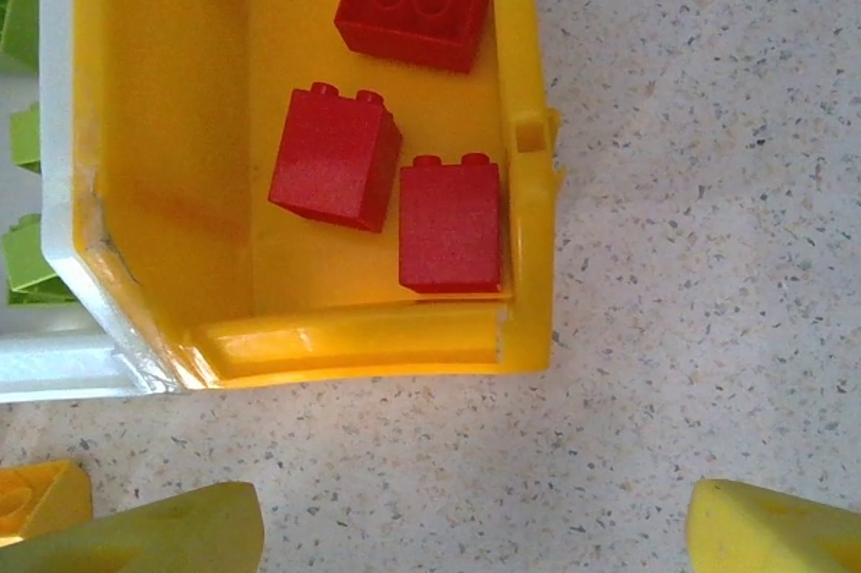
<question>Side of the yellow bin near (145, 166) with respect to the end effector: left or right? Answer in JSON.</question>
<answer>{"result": "left"}</answer>
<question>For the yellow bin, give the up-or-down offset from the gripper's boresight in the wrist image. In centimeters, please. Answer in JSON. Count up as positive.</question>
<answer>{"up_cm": 3.6}</answer>
